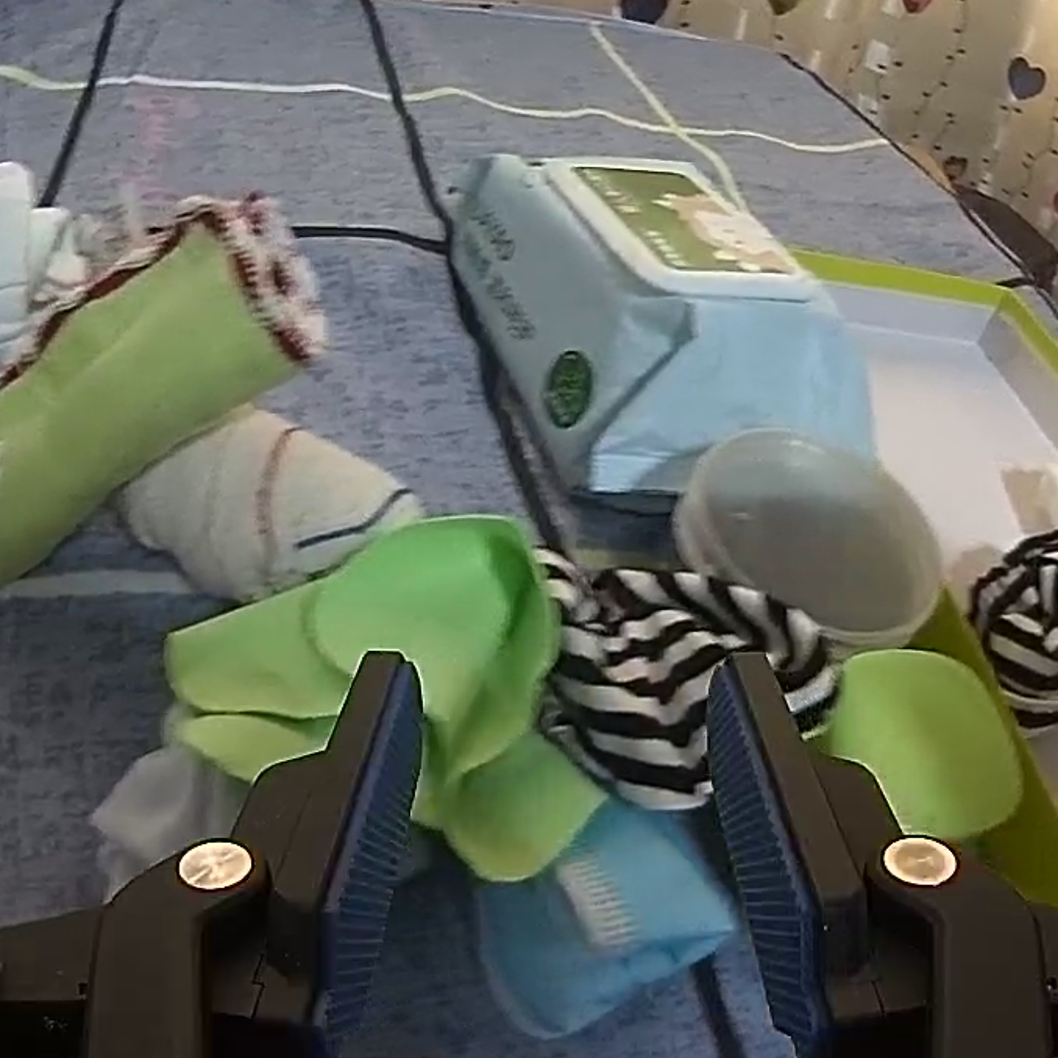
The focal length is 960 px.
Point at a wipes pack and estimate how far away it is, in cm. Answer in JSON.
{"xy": [653, 323], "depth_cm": 27.4}
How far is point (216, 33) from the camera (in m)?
0.495
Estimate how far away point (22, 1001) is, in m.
0.062
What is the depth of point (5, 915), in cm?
16.3
